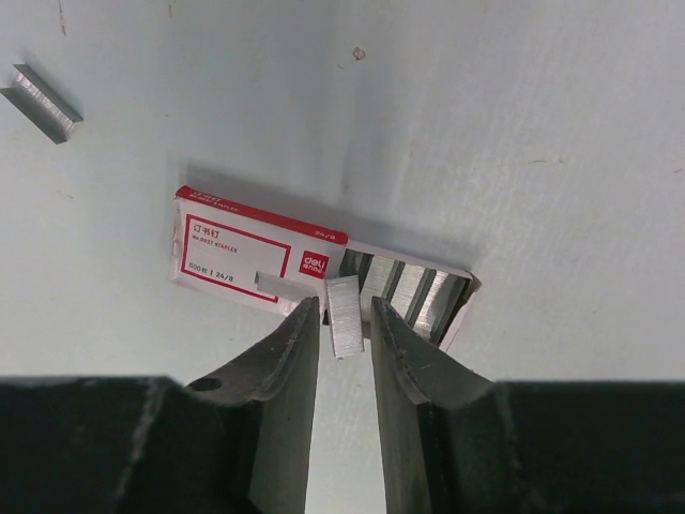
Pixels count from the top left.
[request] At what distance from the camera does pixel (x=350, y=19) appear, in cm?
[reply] 13.6 cm
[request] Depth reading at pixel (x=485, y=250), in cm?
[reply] 16.4 cm
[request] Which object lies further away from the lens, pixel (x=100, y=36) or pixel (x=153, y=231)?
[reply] pixel (x=153, y=231)
